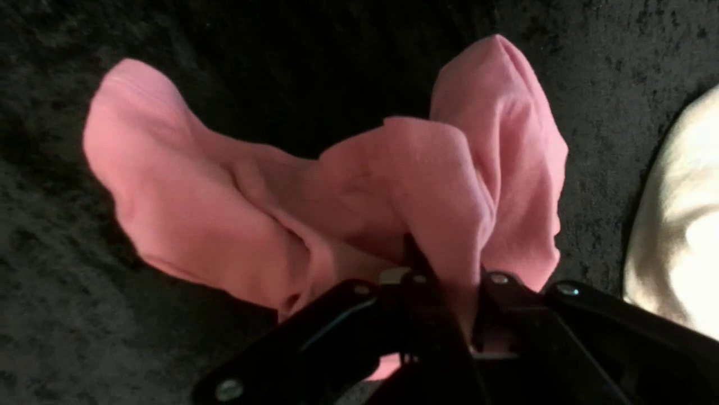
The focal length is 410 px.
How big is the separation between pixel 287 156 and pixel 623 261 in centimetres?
23.9

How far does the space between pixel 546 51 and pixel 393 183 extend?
14.7 centimetres

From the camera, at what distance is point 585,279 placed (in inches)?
10.62

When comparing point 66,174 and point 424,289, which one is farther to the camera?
point 66,174

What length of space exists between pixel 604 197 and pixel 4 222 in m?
0.312

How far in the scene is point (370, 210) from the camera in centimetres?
15.6

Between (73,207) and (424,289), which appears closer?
(424,289)

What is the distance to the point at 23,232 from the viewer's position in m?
0.164

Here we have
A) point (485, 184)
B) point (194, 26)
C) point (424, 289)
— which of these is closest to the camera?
point (424, 289)

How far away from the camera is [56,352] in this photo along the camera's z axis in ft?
0.570

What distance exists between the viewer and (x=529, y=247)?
161mm

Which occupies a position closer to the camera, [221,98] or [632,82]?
[221,98]

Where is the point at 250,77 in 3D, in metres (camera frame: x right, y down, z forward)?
(-0.049, -0.056, 0.182)

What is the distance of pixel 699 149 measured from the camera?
259 millimetres

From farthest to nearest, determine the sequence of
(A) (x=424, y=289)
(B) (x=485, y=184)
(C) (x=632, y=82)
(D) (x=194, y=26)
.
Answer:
1. (C) (x=632, y=82)
2. (D) (x=194, y=26)
3. (B) (x=485, y=184)
4. (A) (x=424, y=289)

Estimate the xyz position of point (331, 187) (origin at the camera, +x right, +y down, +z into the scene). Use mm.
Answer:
(-12, -7, 161)

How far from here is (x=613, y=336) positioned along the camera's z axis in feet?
0.353

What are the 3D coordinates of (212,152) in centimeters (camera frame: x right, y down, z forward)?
(-5.9, -2.1, 16.3)

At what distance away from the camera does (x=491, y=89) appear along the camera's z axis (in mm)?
156

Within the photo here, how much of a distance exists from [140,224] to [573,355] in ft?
0.462

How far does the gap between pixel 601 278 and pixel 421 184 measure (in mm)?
201

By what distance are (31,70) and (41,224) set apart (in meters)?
0.060

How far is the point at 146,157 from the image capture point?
146 mm
